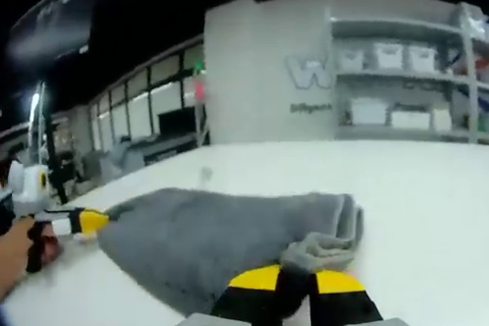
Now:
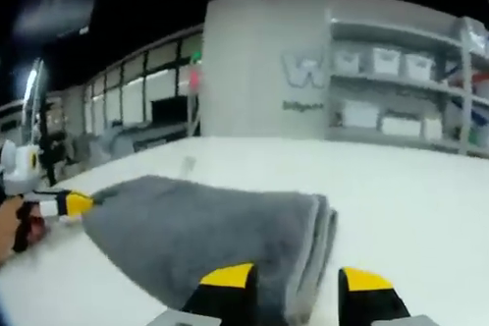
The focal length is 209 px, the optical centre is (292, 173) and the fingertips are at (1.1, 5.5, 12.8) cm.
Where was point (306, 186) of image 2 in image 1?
[323, 186]
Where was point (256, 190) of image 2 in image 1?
[274, 195]
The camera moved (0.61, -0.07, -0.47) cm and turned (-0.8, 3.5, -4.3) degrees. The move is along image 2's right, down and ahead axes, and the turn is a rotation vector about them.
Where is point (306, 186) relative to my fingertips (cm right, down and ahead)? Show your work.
In image 1: (323, 186)
Lens distortion: small
With the camera's turn undone = (323, 186) rotated by (0.8, -3.5, 4.3) degrees = (309, 185)
Disparity in x = 309 - 306 = 3 px, too small to triangulate
Estimated depth: about 38.9 cm
Right of the camera = (x - centre x) * depth / focal length = (306 - 292) * 38.9 / 209 = 2.6 cm
Down from the camera = (y - centre y) * depth / focal length = (186 - 173) * 38.9 / 209 = 2.4 cm
Offset = (right, down, depth) - fingertips = (2.6, 2.4, 38.9) - (1.1, 5.5, 12.8) = (1.5, -3.1, 26.1) cm
Would closing now pinch that exact spot? no
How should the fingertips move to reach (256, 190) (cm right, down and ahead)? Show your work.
In image 1: (274, 195)
Lens distortion: small
With the camera's turn undone = (274, 195) rotated by (0.8, -3.5, 4.3) degrees = (260, 190)
Disparity in x = 260 - 256 = 4 px, too small to triangulate
Estimated depth: about 36.4 cm
Right of the camera = (x - centre x) * depth / focal length = (256 - 292) * 36.4 / 209 = -6.3 cm
Down from the camera = (y - centre y) * depth / focal length = (190 - 173) * 36.4 / 209 = 3.0 cm
Offset = (right, down, depth) - fingertips = (-6.3, 3.0, 36.4) - (1.1, 5.5, 12.8) = (-7.4, -2.5, 23.6) cm
Would closing now pinch that exact spot? no
